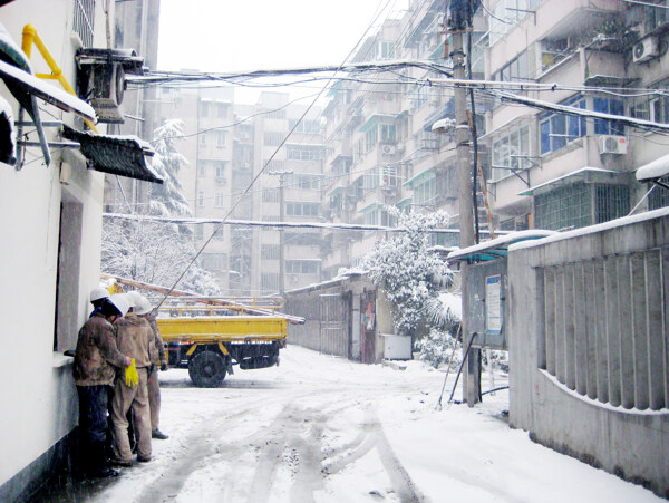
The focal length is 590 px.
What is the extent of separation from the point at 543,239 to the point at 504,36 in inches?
721

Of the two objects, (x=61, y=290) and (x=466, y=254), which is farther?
(x=466, y=254)

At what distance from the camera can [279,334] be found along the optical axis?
14.0m

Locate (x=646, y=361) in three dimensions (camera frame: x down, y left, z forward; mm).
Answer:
(986, -2783, 5289)

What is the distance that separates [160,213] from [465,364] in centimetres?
2265

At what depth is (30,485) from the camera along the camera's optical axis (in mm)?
5273

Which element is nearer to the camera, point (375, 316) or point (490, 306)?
point (490, 306)

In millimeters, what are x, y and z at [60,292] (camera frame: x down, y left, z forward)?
(503, 3336, 7219)

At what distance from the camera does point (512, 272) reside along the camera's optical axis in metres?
8.19

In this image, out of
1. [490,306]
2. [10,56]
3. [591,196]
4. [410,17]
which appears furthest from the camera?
[410,17]

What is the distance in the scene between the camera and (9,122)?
132 inches

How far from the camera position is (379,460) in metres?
6.75

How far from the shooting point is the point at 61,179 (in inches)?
249

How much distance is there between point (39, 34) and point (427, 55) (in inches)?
1112

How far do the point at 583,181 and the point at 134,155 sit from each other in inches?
620

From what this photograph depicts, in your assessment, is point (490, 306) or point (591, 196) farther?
point (591, 196)

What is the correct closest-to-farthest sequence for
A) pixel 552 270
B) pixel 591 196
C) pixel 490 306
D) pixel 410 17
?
pixel 552 270 → pixel 490 306 → pixel 591 196 → pixel 410 17

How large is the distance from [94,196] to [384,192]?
30.0m

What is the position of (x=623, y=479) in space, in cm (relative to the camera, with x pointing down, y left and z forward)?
(206, -262, 536)

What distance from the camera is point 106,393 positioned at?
6430 millimetres

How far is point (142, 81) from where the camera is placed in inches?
365

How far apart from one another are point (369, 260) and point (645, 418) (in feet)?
51.0

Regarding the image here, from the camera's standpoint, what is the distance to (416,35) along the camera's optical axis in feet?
110
